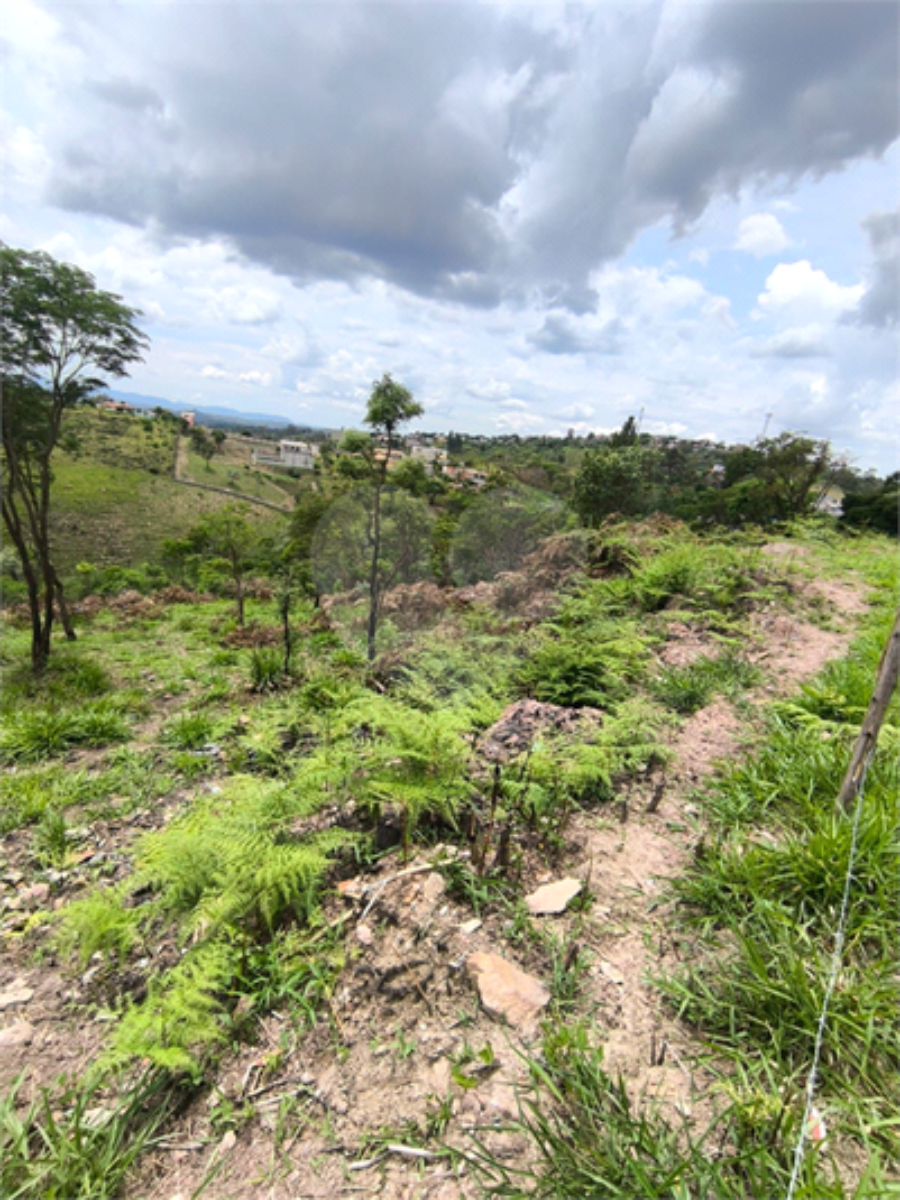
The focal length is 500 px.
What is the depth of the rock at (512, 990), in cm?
172.8
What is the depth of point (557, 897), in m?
2.106
